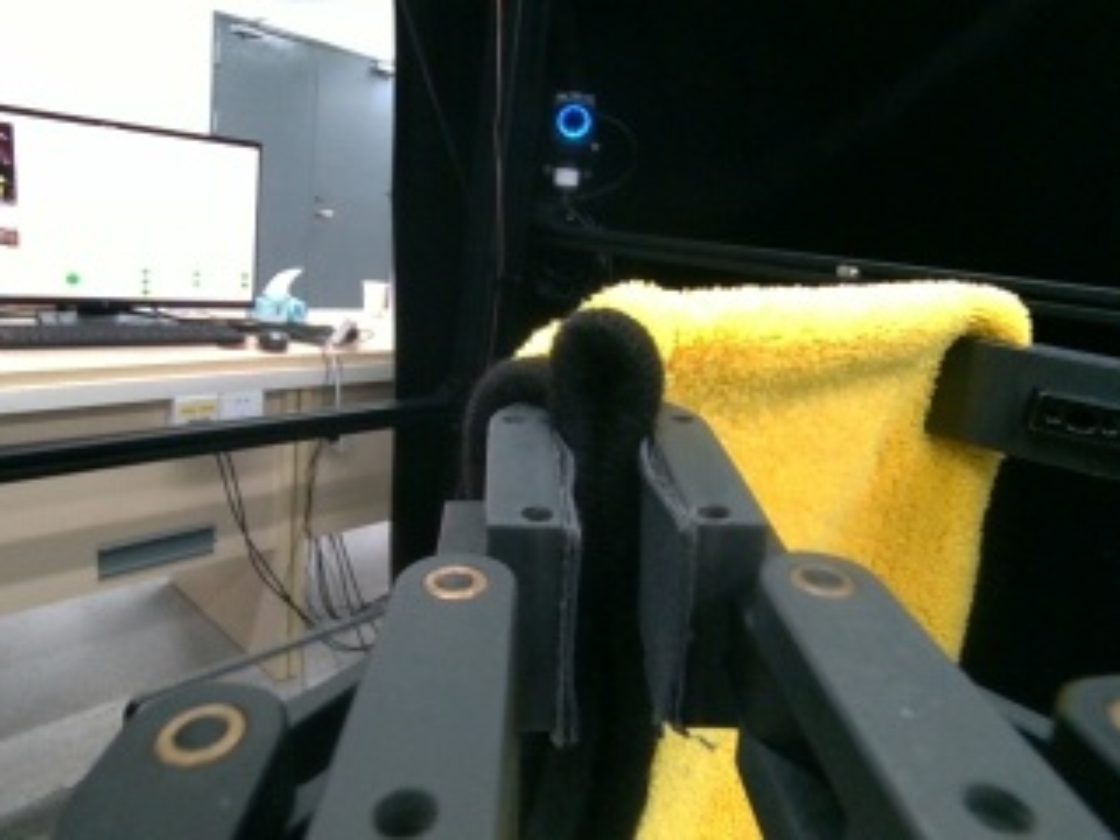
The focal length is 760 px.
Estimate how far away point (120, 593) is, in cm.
194.4
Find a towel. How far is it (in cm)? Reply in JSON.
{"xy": [852, 344], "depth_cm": 15.5}
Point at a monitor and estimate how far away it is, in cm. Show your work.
Location: (82, 215)
Endpoints: (67, 308), (83, 116)
Apparent size = sqrt((83 - 67)^2 + (308 - 116)^2) = 193 px
True size: about 36.4 cm
Distance from the camera = focal length * true size / apparent size = 760 * 36.4 / 193 = 143.3 cm
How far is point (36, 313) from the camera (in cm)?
149.6
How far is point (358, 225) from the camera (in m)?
4.88
